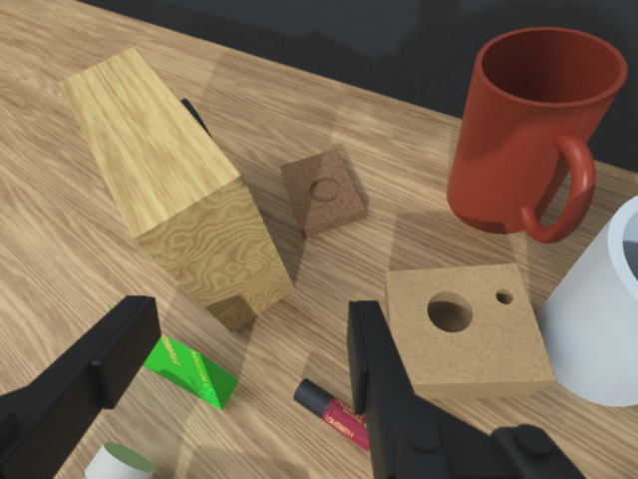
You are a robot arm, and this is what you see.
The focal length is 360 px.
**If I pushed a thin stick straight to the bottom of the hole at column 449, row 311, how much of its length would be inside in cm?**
approximately 2.9 centimetres

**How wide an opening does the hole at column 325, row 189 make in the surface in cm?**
approximately 2.6 centimetres

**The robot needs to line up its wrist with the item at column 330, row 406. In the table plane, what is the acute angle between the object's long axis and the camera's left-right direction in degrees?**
approximately 33 deg

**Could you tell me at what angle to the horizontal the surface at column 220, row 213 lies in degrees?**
approximately 90 deg

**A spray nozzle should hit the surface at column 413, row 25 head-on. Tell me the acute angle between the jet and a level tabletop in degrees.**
approximately 0 deg

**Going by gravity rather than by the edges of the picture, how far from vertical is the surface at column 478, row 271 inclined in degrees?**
approximately 90 deg

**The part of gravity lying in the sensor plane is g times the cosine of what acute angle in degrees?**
approximately 56 deg

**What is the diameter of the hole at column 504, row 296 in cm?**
approximately 0.9 centimetres

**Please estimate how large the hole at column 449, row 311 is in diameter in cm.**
approximately 2.3 centimetres

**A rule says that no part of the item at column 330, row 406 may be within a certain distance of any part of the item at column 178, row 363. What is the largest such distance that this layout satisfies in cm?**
approximately 4.0 centimetres

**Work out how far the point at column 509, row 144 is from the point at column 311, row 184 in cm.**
approximately 14.9 centimetres

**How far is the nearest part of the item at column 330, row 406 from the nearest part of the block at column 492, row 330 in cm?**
approximately 1.8 centimetres

